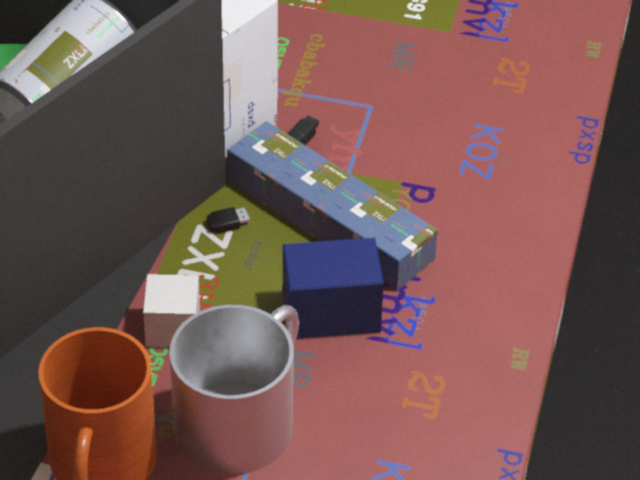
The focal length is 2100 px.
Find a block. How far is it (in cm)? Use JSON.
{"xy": [333, 286], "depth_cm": 163.5}
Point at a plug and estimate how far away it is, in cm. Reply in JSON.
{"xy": [226, 219], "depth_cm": 175.2}
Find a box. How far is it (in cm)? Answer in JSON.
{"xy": [330, 201], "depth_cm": 173.1}
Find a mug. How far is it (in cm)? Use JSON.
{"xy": [233, 367], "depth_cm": 162.7}
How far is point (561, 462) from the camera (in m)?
2.401
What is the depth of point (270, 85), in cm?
178.7
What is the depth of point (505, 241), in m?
1.754
